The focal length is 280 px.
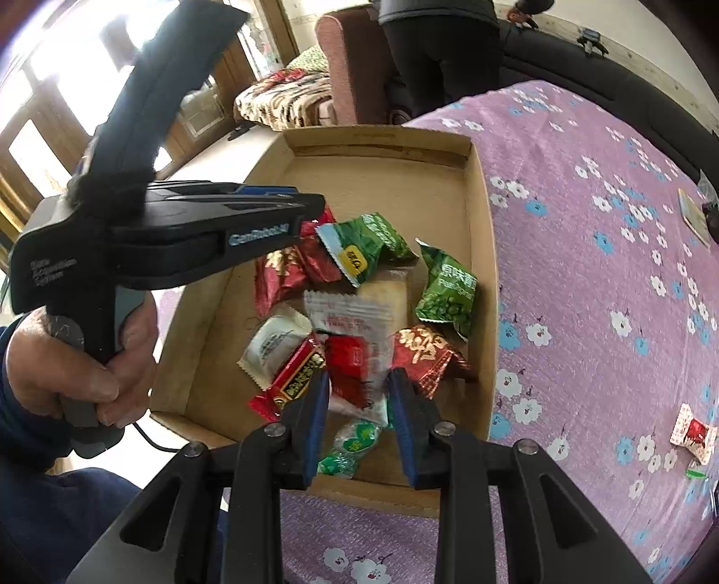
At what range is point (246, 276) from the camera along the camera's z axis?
0.214 metres

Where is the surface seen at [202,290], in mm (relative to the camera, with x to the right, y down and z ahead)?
(-120, -10, 188)

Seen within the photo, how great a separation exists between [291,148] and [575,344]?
0.333 metres

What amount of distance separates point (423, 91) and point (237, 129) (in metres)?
2.238

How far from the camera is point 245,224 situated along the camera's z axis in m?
0.085

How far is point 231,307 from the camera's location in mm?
203

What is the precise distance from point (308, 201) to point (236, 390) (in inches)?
5.32

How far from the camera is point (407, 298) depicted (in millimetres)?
179

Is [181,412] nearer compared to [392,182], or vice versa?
[181,412]

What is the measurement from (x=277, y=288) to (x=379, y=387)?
0.312ft

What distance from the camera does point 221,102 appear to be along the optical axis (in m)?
2.011

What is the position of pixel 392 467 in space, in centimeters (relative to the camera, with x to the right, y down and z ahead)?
(2.1, 9.8, 14.4)

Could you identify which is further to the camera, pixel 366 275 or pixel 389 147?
pixel 389 147

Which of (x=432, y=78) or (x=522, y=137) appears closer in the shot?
(x=522, y=137)

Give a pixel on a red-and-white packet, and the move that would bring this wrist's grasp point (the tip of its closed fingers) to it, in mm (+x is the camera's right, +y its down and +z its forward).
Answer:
(357,333), offset (-2, -24, -13)

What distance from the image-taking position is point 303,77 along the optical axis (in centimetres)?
157.3

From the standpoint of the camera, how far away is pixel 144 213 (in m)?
0.063

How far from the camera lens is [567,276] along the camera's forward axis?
0.182 metres
